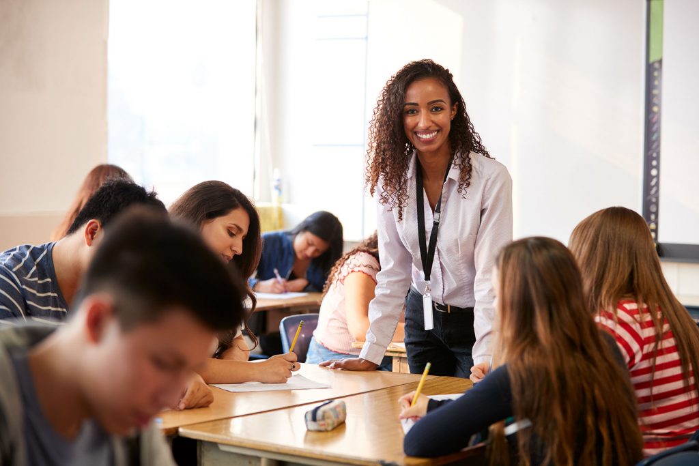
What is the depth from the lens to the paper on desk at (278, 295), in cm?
524.2
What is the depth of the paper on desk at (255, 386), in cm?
256.4
